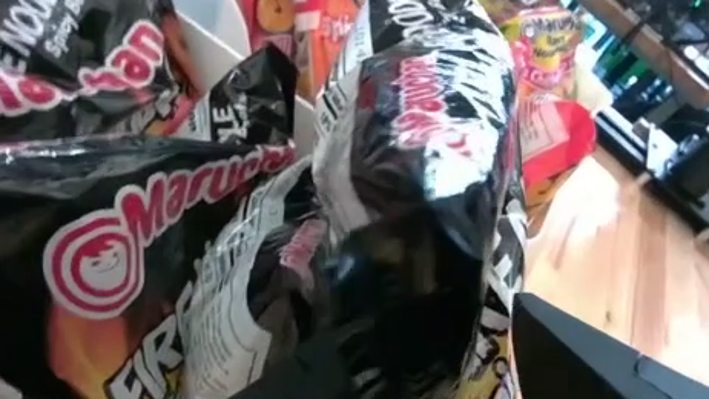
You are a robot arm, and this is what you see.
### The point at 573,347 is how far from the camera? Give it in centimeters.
7.4 centimeters

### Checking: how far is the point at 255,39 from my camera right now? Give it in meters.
0.251 meters

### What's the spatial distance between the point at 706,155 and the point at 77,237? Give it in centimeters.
67.9 centimeters

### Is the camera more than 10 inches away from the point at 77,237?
No

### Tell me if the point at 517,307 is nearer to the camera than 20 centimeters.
Yes

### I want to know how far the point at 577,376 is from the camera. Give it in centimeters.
7.0 centimeters

